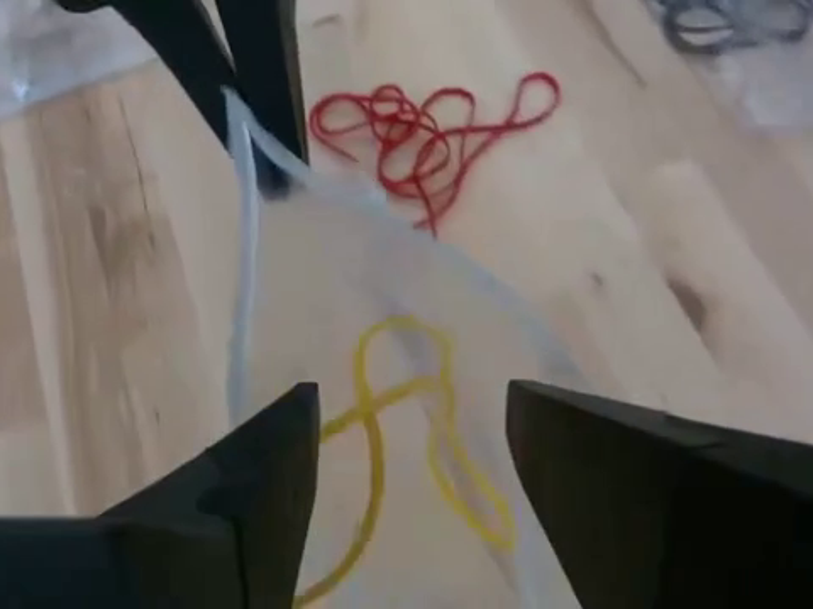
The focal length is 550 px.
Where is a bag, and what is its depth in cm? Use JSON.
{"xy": [371, 315], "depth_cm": 27.4}
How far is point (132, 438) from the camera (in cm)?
26.8
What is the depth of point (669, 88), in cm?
29.3
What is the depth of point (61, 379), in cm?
28.2
